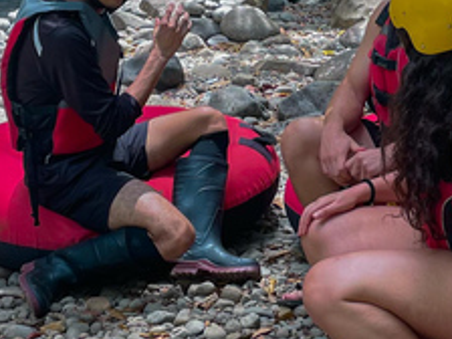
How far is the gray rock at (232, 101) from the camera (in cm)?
614.1
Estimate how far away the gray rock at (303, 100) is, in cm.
611.7
